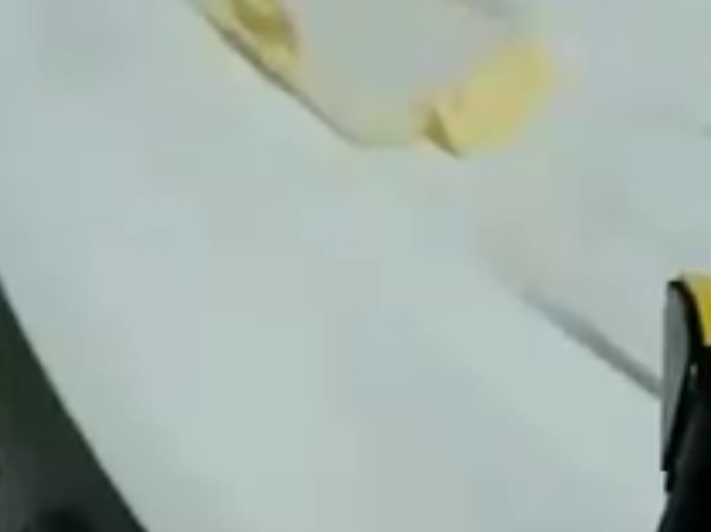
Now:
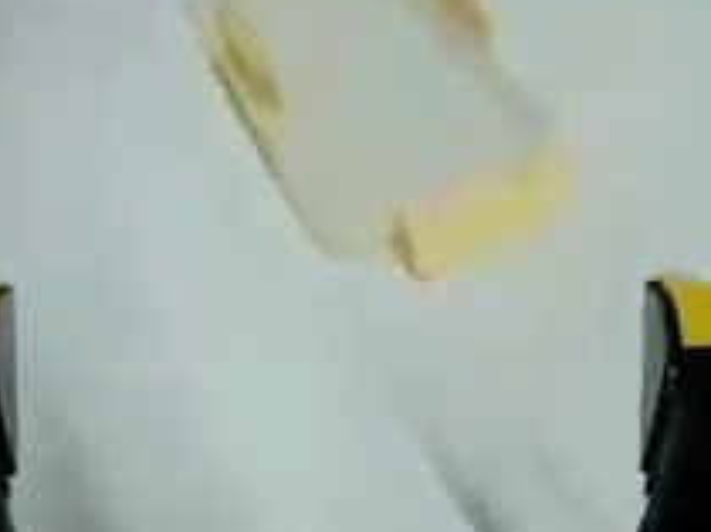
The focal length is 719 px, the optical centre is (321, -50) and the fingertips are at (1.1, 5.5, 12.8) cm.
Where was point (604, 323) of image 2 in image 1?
[629, 164]
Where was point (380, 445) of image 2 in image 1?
[462, 289]
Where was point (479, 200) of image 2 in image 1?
[493, 87]
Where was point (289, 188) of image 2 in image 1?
[314, 104]
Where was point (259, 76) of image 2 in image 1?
[271, 20]
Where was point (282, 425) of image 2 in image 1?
[369, 292]
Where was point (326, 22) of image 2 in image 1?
out of view
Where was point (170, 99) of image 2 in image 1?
[189, 61]
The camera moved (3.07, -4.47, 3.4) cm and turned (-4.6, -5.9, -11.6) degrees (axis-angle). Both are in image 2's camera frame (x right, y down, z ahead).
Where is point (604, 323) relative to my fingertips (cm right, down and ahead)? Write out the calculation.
In image 1: (629, 164)
Lens distortion: too large to triangulate
Estimated depth ≈ 20.4 cm
Right of the camera ≈ 9.5 cm
Down from the camera ≈ 12.5 cm
Offset = (right, down, depth) - fingertips = (9.5, 12.5, 20.4) - (1.1, 5.5, 12.8) = (8.4, 7.0, 7.6) cm
Between the fingers? no
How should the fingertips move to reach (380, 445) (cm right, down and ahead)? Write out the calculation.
In image 1: (462, 289)
Lens distortion: too large to triangulate
Estimated depth ≈ 17.3 cm
Right of the camera ≈ 1.7 cm
Down from the camera ≈ 14.4 cm
Offset = (right, down, depth) - fingertips = (1.7, 14.4, 17.3) - (1.1, 5.5, 12.8) = (0.6, 8.9, 4.5) cm
Between the fingers? no
